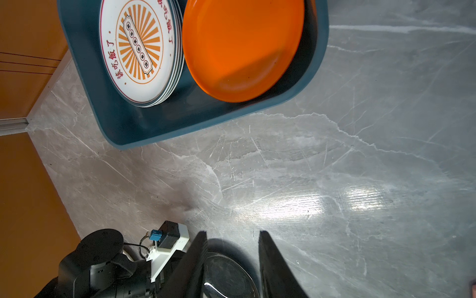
Relative to my gripper, is the plastic bin near (131,126) on the left or the right?
Answer:
left
How much more forward travel do the fingers need to be level with the plastic bin near (131,126)? Round it.
Answer:
9 inches
